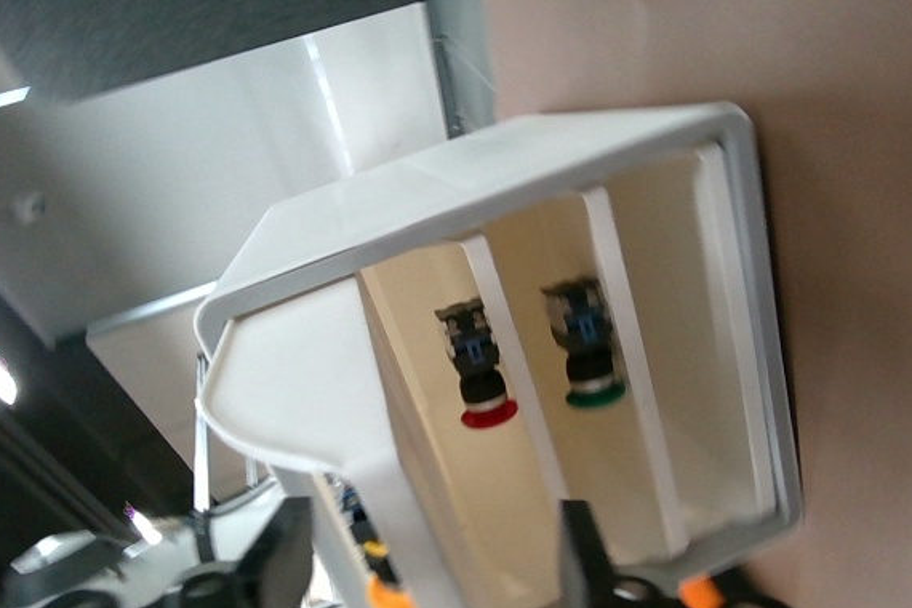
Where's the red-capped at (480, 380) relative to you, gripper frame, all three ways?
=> It's 15 millimeters to the right, 0 millimeters up and 229 millimeters forward.
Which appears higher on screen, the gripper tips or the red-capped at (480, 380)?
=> In the photo, the red-capped at (480, 380) appears higher than the gripper tips.
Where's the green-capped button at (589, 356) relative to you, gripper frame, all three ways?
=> It's 82 millimeters to the right, 17 millimeters up and 221 millimeters forward.
